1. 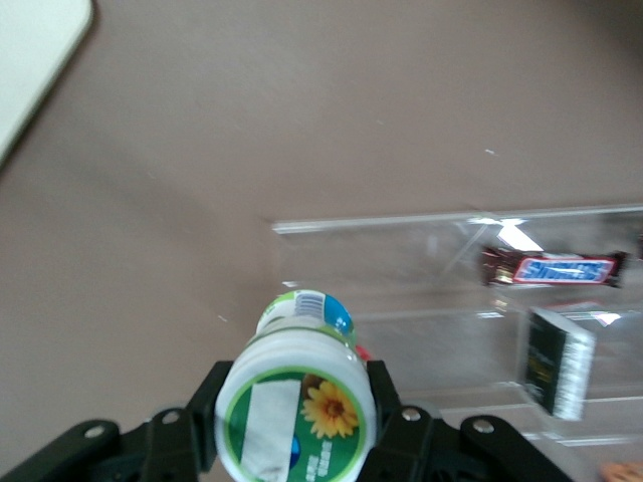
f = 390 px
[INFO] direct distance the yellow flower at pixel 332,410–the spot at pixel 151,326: 37.8cm
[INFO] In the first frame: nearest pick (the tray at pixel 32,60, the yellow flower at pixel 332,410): the yellow flower
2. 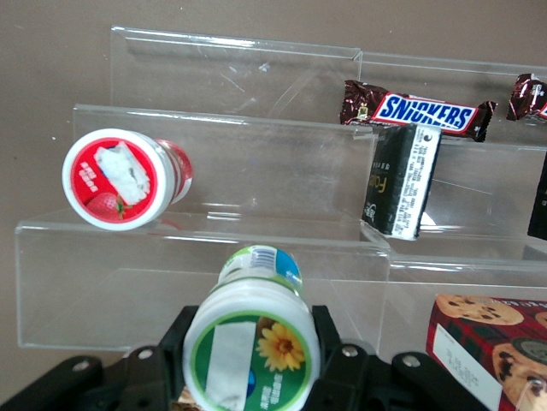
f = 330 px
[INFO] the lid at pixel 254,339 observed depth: 12.3cm
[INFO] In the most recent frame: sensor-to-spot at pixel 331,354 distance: 10.8cm
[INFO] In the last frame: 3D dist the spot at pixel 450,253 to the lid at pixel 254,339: 31.1cm
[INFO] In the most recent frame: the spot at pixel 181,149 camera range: 24.6cm
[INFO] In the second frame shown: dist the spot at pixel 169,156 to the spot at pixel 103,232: 6.7cm
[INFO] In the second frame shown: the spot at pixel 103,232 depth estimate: 20.9cm
